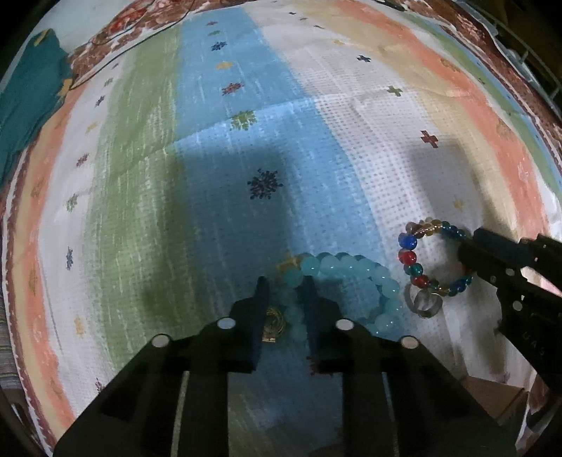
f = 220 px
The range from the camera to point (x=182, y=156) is 14.5 cm.
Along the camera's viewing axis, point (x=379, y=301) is 11.7 cm out.
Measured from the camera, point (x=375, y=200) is 13.0 cm away.
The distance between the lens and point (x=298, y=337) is 11.3 cm.
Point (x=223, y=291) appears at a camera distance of 12.0 cm.
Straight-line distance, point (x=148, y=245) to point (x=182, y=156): 7.1 cm.
